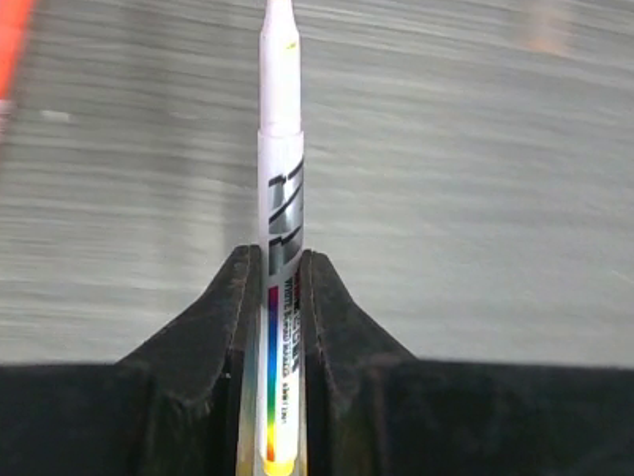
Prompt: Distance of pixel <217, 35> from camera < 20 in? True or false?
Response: True.

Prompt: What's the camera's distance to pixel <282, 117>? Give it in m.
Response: Around 0.125 m.

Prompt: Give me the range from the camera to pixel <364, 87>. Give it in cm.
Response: Around 19.5 cm.

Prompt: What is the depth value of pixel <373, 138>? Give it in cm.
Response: Around 20.3 cm.

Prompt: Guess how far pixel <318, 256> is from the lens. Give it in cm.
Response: Around 14.0 cm.

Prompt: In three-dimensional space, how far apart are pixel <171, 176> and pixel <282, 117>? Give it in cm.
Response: Around 7.6 cm.

